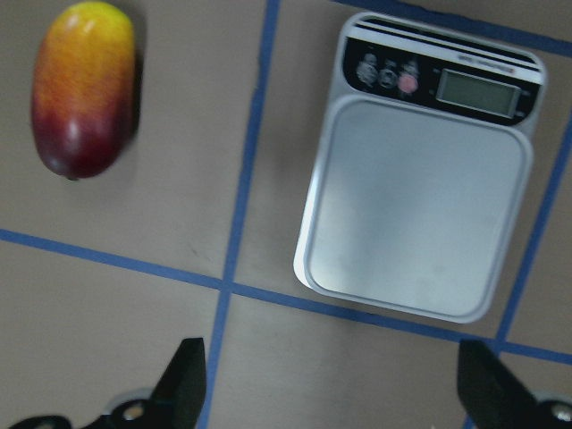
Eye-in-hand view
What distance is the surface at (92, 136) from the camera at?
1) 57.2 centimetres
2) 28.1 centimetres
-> 2) 28.1 centimetres
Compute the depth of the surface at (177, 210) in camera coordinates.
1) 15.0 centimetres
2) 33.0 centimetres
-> 2) 33.0 centimetres
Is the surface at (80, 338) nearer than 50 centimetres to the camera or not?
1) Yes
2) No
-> 1) Yes
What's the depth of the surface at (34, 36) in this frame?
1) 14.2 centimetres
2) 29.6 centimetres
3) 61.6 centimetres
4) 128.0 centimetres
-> 2) 29.6 centimetres
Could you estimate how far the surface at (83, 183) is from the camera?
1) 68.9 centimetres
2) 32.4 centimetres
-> 2) 32.4 centimetres
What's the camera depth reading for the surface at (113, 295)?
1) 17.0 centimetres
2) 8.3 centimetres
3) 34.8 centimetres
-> 3) 34.8 centimetres
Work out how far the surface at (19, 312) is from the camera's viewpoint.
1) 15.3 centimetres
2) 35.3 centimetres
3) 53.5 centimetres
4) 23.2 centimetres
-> 2) 35.3 centimetres
